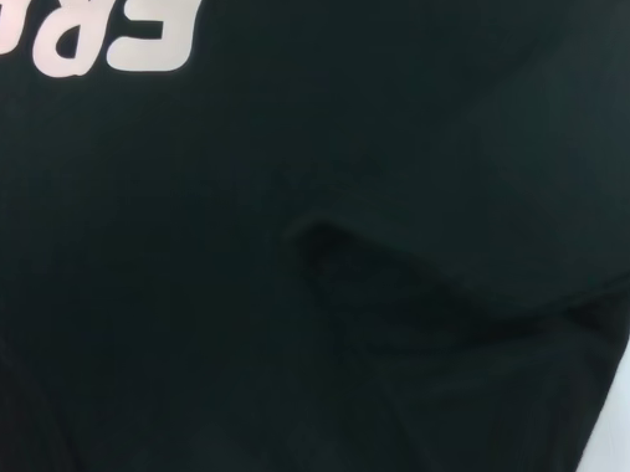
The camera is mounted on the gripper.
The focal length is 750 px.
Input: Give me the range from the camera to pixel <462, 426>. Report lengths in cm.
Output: Its depth is about 21.4 cm.
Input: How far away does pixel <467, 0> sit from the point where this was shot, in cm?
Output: Its depth is about 24.9 cm.
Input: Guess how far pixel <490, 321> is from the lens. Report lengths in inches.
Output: 8.6 in from the camera.
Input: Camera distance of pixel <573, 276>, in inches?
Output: It's roughly 8.2 in from the lens.
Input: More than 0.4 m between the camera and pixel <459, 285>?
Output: Nope.
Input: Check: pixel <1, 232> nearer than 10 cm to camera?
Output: Nope.
